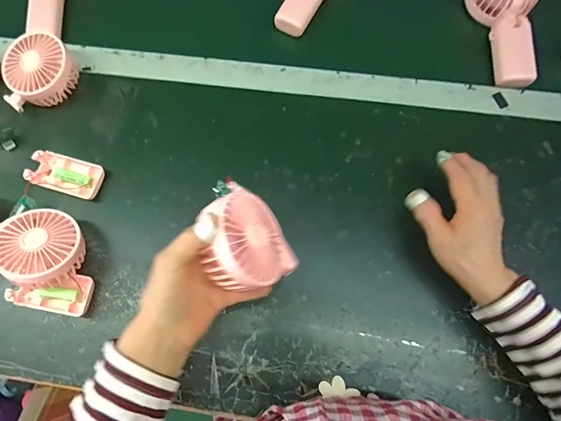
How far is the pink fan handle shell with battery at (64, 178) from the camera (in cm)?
45.8
